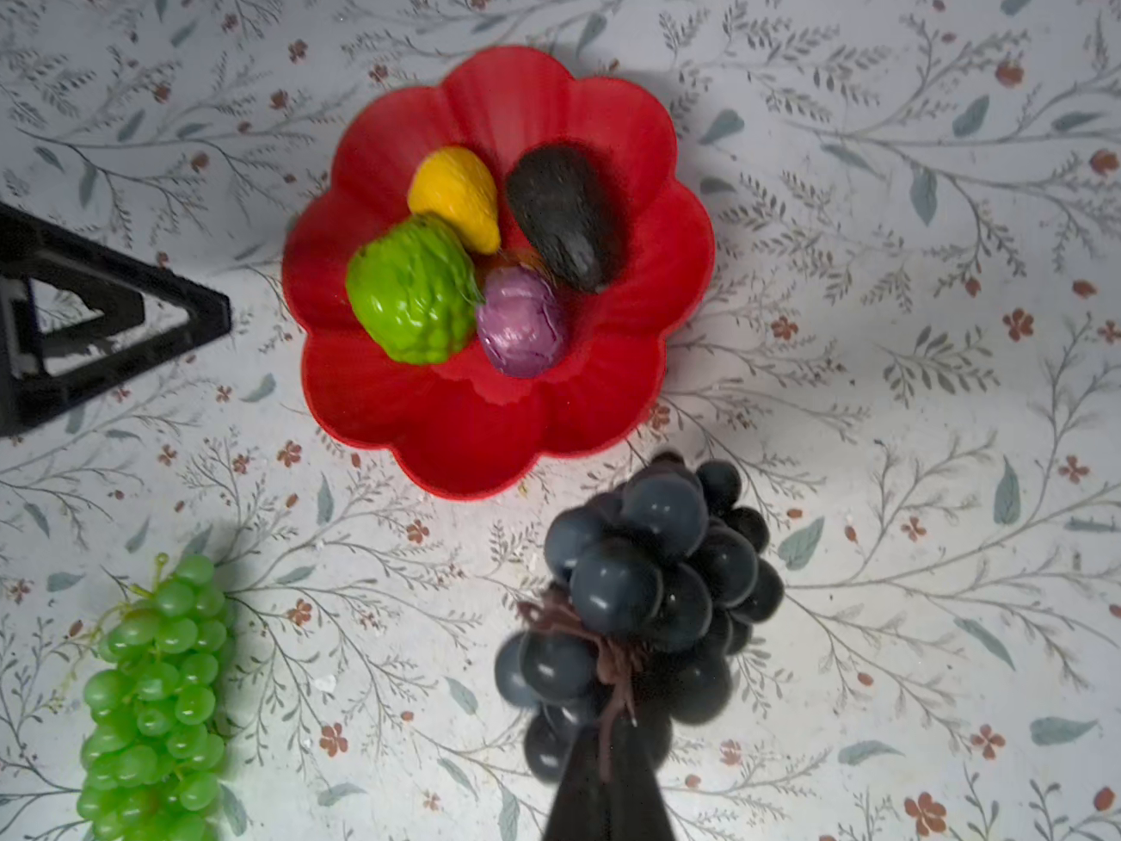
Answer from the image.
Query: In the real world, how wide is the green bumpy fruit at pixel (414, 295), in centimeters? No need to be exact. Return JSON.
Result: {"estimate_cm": 7}
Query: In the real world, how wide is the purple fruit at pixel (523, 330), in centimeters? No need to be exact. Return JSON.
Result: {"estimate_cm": 5}
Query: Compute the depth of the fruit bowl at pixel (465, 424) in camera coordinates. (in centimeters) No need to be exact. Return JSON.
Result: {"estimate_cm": 35}
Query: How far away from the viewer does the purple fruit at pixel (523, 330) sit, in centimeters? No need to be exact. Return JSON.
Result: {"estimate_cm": 32}
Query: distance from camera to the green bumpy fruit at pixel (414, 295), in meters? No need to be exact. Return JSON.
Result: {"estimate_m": 0.32}
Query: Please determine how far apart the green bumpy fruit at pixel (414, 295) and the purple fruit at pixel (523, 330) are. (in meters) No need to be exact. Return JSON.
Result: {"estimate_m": 0.06}
